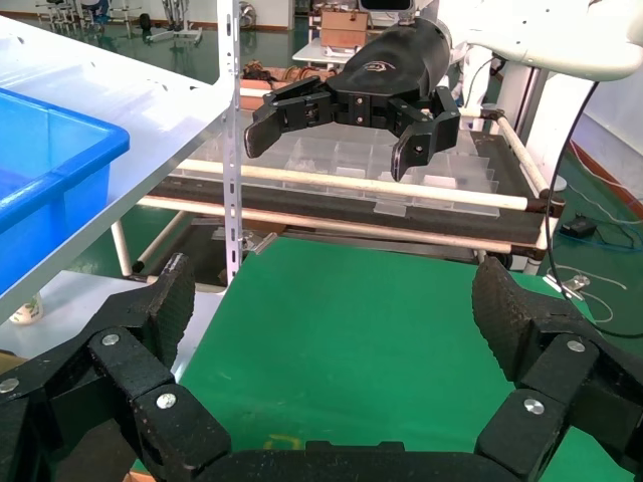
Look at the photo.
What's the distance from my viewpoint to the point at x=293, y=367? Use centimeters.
58.0 centimeters

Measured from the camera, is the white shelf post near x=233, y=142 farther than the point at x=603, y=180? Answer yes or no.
no

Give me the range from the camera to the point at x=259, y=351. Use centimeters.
59.8 centimeters

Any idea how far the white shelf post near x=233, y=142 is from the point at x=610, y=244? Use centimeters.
250.9 centimeters

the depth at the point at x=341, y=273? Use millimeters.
755 millimeters

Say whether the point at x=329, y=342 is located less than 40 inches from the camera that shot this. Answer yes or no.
yes

